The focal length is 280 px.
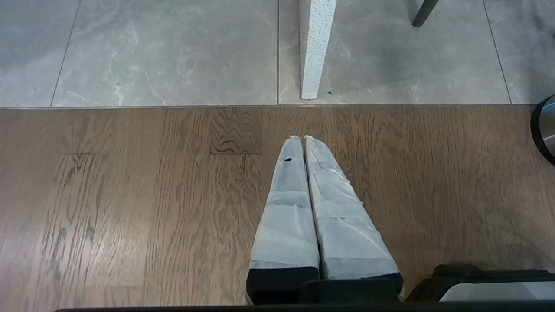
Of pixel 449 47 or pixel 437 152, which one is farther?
pixel 449 47

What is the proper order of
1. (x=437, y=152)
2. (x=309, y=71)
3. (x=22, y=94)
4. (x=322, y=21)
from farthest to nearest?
(x=22, y=94) > (x=437, y=152) > (x=309, y=71) > (x=322, y=21)

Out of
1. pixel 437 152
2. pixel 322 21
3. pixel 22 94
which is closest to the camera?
pixel 322 21

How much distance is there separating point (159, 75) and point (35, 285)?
59.8cm

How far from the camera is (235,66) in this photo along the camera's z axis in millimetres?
806

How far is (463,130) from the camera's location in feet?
2.371

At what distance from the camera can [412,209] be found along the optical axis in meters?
0.668

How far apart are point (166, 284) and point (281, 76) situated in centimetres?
60.2

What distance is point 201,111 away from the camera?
29.98 inches

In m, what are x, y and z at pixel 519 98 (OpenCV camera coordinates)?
(0.645, -0.165, 0.744)

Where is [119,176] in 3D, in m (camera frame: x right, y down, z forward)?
(-0.404, 0.042, 0.711)

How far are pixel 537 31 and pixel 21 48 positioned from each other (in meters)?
1.523

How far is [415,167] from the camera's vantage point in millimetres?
698

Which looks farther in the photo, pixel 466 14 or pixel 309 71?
pixel 466 14

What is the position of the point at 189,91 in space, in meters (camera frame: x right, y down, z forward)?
(-0.247, -0.190, 0.782)

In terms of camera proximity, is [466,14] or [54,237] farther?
[466,14]

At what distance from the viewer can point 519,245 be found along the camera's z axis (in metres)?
0.638

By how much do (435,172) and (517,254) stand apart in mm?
247

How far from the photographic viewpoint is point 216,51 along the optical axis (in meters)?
0.824

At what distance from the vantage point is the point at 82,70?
81.2cm

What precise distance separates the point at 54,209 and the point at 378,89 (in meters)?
0.890

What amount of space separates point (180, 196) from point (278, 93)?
37.1cm

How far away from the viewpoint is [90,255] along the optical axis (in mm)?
659
